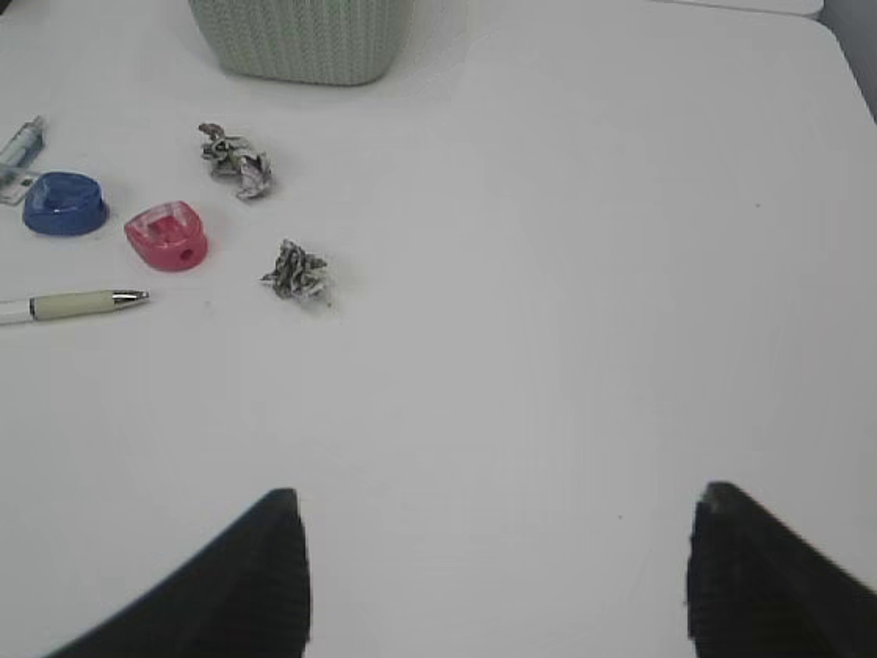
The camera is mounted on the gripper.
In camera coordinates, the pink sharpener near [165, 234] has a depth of seventeen inches.
